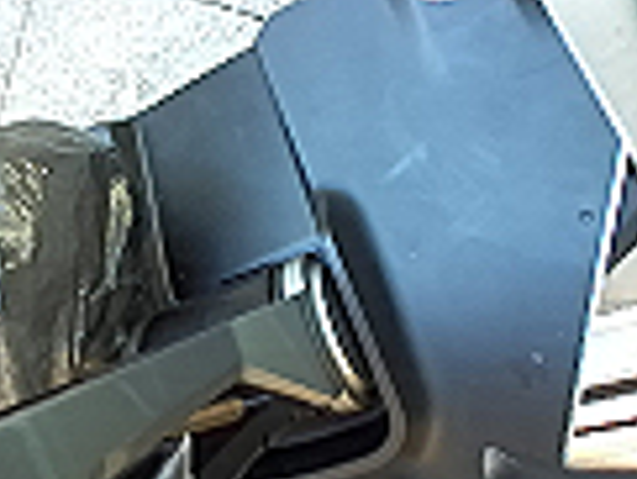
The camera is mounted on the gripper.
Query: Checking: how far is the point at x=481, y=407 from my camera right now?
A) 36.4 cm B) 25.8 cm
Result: A
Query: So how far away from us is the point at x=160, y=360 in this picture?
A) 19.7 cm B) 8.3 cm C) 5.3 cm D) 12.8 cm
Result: A
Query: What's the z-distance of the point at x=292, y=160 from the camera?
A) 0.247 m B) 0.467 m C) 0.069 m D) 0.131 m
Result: B
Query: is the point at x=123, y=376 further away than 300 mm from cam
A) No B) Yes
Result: A
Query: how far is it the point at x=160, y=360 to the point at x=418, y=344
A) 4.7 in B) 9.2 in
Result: B
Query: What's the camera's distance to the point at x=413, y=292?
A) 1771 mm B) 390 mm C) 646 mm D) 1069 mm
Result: B
